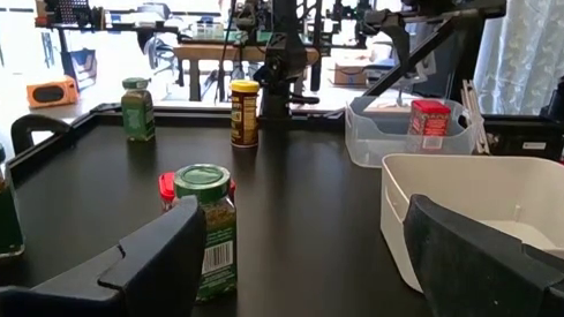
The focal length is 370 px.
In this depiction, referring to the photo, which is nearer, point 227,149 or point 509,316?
point 509,316

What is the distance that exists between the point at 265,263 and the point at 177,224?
31.9 centimetres

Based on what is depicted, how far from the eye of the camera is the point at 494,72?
257.0 cm

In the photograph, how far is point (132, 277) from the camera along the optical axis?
2.41 inches

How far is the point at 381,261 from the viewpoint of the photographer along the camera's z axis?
0.40 m

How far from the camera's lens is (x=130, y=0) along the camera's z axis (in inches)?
137.01

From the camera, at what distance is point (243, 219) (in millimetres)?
462

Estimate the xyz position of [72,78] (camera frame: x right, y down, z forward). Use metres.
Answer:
(-1.802, -0.683, 3.113)

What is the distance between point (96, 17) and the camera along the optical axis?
2748 millimetres

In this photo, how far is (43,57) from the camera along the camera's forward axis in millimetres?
3605

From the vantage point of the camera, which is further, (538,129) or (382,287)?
(538,129)

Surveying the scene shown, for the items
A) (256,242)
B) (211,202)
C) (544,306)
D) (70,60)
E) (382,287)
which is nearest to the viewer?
(544,306)

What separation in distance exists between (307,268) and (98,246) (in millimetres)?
224

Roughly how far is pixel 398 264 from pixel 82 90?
3.56 meters

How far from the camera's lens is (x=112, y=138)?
0.68m

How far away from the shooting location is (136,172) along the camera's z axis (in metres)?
0.56

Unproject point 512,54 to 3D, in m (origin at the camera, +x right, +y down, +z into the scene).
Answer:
(1.501, -0.677, 2.450)

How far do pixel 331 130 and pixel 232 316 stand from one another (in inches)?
20.19

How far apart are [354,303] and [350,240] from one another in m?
0.10

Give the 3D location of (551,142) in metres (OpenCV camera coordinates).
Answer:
(0.511, -0.031, 0.718)

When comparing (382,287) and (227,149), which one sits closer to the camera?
(382,287)

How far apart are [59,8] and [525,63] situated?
3137 mm

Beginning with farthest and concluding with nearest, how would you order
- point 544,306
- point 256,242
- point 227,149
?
point 227,149, point 256,242, point 544,306
